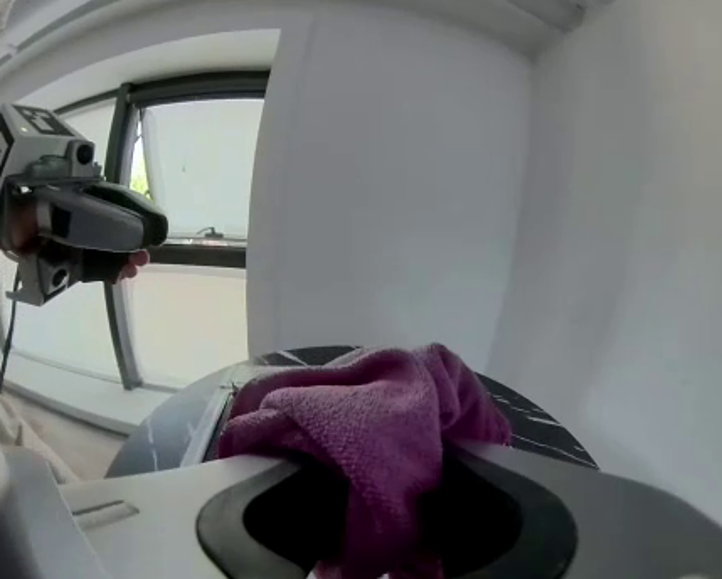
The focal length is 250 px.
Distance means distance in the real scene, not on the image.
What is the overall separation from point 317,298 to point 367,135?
2.086ft

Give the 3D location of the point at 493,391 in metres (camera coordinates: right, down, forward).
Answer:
(0.317, 0.242, 0.527)

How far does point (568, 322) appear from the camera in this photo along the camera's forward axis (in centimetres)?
65.5

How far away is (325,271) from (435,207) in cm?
48.6

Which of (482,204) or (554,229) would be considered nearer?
(554,229)

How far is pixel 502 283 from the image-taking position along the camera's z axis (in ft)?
3.304

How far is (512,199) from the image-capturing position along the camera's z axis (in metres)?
0.939

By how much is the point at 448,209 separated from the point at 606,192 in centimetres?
55.2

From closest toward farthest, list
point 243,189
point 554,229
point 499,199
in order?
point 554,229 < point 499,199 < point 243,189

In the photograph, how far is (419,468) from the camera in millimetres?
71

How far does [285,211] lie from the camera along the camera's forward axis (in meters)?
0.901

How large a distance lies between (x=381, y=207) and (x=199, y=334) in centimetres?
110.9

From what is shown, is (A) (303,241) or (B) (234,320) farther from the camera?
(B) (234,320)

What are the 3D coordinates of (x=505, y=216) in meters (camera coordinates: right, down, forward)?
(0.601, -0.319, 0.955)

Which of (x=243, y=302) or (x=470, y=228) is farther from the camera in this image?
(x=243, y=302)

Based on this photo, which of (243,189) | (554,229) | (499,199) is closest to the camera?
(554,229)

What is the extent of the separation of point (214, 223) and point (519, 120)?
1.452m

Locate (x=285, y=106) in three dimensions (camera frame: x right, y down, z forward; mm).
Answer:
(-287, -674, 828)

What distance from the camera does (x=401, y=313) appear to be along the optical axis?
3.302ft

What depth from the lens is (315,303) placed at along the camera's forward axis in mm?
961

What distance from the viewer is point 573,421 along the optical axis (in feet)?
1.819

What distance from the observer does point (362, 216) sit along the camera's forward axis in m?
0.928

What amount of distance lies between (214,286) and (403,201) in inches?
38.24
